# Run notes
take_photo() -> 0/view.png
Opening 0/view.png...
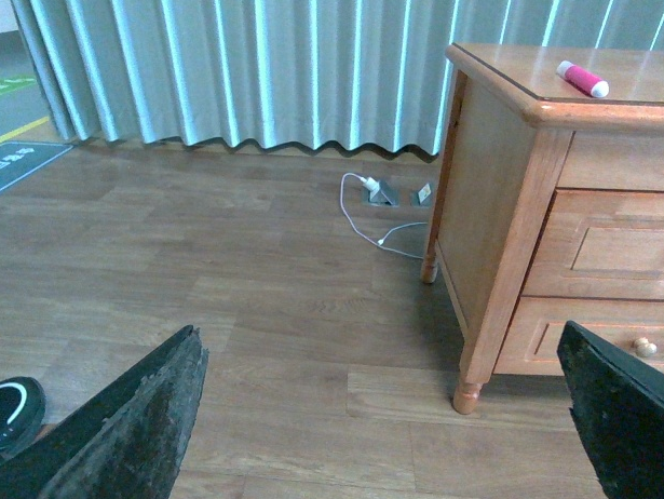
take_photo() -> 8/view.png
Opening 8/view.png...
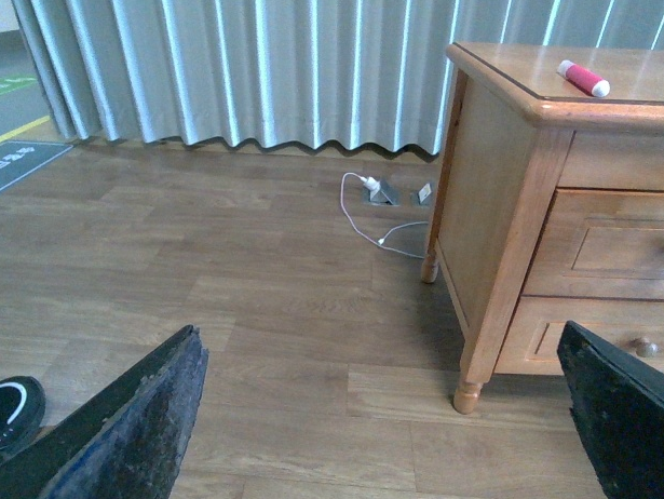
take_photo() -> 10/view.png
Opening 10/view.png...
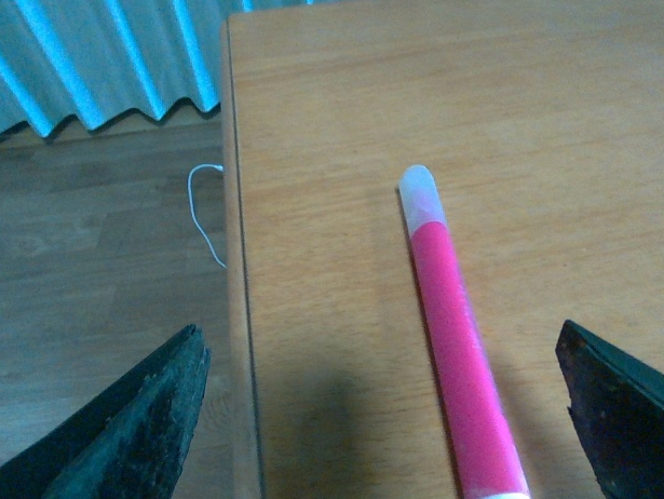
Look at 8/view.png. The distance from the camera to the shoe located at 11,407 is 63.1 cm.
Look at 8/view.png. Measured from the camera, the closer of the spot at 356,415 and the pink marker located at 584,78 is the pink marker located at 584,78.
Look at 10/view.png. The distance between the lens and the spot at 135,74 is 112.4 cm.
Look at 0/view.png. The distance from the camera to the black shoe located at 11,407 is 63.1 cm.
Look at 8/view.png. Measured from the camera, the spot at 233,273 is 105.0 cm away.
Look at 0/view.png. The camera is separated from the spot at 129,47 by 152.5 cm.
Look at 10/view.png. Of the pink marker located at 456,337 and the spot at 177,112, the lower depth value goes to the pink marker located at 456,337.
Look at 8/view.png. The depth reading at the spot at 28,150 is 173.1 cm.
